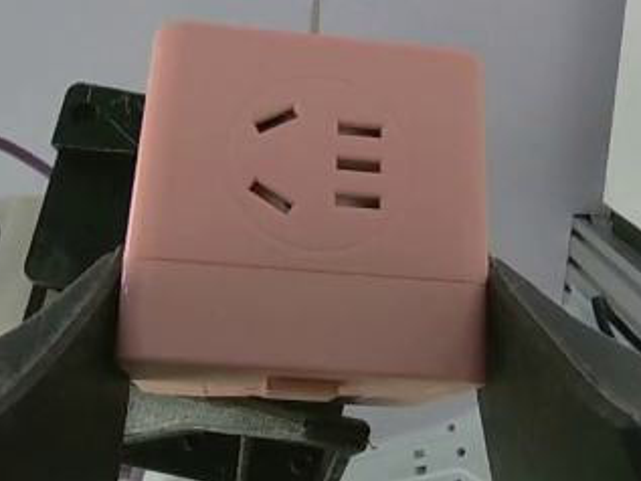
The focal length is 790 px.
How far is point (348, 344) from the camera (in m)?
0.13
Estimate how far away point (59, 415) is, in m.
0.10
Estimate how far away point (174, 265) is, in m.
0.13
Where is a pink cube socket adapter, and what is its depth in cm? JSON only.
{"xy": [308, 261], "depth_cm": 13.1}
